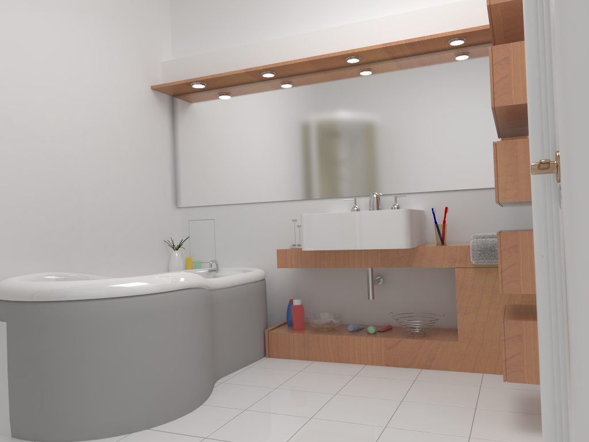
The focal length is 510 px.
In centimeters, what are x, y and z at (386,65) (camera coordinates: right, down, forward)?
(61, -103, 338)

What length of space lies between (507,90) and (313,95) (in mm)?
1759

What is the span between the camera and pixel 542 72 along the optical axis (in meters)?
1.15

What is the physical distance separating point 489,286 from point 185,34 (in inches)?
115

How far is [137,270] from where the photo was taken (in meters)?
3.61

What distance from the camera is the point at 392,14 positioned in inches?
133

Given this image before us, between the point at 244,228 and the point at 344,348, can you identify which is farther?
the point at 244,228

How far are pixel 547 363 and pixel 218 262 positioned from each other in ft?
9.75

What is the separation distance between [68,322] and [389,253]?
177cm

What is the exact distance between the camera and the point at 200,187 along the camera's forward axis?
3964 mm

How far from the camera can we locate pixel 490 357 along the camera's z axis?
2.80 m

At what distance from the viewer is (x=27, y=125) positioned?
284cm

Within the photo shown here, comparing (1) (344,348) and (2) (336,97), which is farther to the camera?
(2) (336,97)

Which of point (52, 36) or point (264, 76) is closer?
point (52, 36)

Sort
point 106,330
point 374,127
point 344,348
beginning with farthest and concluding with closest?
point 374,127 > point 344,348 > point 106,330

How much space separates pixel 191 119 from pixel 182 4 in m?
0.92

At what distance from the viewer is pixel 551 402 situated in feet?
3.81

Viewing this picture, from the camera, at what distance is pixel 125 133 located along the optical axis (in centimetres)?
355

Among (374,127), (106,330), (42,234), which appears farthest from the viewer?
(374,127)

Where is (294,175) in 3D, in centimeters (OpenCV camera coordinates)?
(0, -32, 365)

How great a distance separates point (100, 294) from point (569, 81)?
2051 millimetres

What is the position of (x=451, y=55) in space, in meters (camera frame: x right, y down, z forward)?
(0.99, -1.04, 3.21)

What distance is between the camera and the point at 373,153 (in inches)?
134
